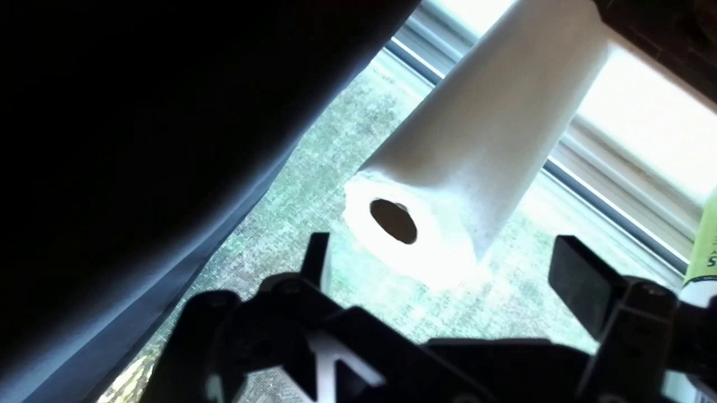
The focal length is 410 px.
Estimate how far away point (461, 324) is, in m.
0.40
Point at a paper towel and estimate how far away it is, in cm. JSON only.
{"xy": [454, 167], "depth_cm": 25.7}
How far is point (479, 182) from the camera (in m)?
0.26
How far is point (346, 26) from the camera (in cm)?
22.6
